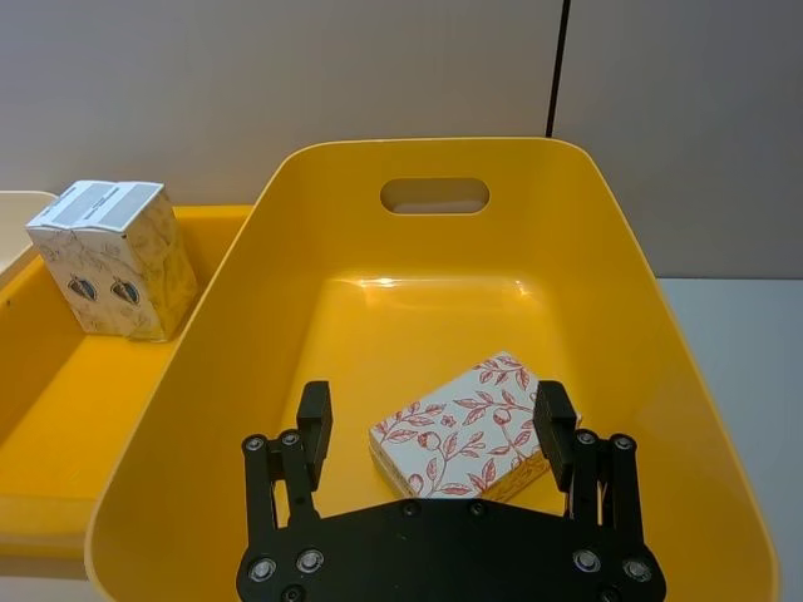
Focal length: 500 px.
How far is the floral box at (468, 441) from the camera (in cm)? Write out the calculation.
Physical span: about 6.2 cm
Opposite edges: (438, 388), (494, 486)
Span in the image = sqrt((494 - 438)^2 + (486 - 388)^2) = 113 px
Depth = focal length * physical span / span in the image = 500 * 6.2 / 113 = 27.4 cm
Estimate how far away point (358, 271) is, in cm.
40.8
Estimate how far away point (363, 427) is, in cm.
30.6
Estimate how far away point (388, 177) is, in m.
0.358
